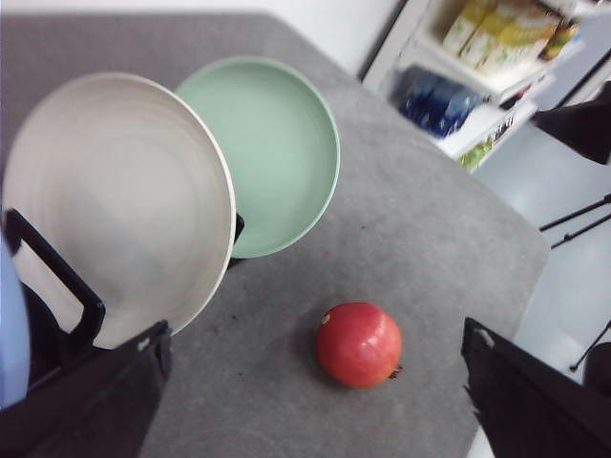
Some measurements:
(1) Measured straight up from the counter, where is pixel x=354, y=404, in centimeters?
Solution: It's 0.0 cm up.
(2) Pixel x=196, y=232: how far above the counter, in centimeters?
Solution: Its height is 11.0 cm.
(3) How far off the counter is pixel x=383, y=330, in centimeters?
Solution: Its height is 7.1 cm.
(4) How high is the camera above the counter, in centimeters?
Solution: The camera is at 37.4 cm.
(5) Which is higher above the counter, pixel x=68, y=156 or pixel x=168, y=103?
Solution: Pixel x=168, y=103 is higher.
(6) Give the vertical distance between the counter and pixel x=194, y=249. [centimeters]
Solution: It's 10.2 cm up.
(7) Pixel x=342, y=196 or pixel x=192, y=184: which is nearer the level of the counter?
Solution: Pixel x=342, y=196 is lower.
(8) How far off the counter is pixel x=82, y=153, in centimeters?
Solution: It's 9.6 cm up.
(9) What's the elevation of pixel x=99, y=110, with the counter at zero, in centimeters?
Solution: It's 13.3 cm up.
